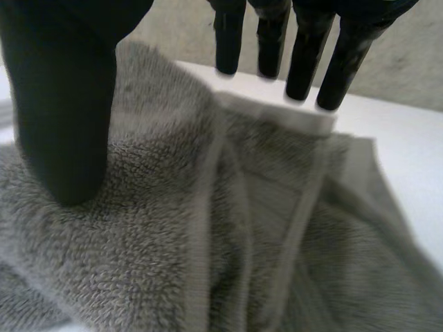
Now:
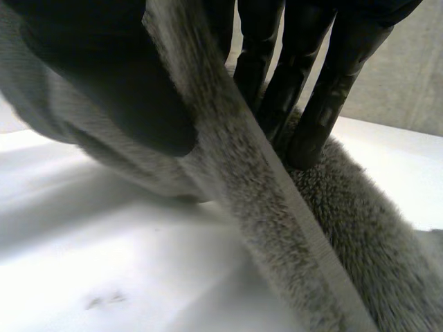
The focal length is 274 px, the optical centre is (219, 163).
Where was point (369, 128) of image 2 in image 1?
[249, 80]
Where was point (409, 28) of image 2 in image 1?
out of view
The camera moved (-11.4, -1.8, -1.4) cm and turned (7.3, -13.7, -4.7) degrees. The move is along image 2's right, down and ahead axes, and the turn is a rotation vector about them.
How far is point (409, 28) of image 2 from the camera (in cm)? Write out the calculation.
Same point in image 1: out of view, so can't triangulate
Depth ≈ 55.4 cm
